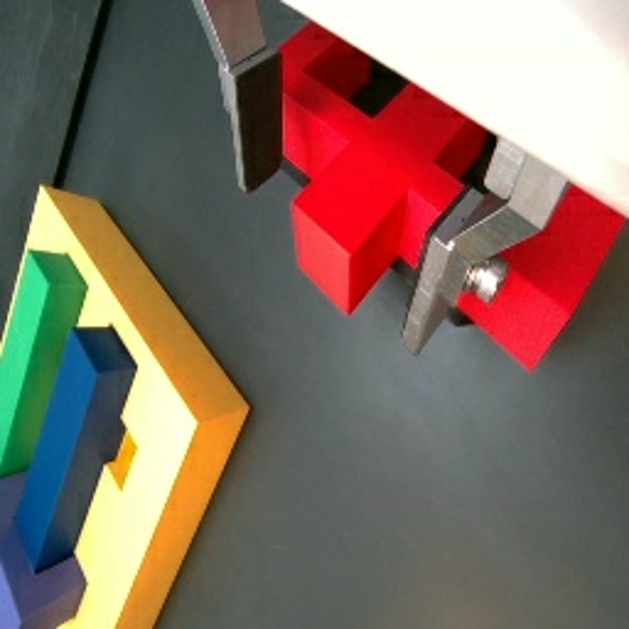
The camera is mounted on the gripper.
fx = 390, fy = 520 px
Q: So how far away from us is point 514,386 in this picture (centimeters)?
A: ~19.1 cm.
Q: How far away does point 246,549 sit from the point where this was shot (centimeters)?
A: ~27.6 cm.
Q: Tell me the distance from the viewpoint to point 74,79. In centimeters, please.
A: ~37.1 cm.
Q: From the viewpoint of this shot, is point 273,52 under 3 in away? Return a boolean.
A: False
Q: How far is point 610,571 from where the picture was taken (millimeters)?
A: ~171 mm.
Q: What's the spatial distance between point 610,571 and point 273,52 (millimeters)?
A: ~223 mm.
